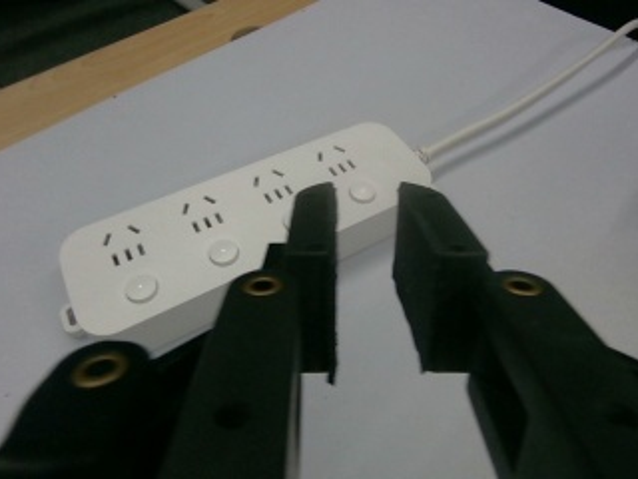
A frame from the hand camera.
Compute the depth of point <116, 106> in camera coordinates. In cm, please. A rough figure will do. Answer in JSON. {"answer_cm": 33}
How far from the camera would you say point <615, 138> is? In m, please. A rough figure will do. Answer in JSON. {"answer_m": 0.32}
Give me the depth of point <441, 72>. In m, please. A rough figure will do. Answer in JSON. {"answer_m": 0.37}
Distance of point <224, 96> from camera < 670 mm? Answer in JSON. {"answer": true}
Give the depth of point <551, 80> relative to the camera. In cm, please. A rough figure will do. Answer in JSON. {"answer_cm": 33}
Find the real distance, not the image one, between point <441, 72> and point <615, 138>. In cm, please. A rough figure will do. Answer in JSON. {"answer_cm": 15}
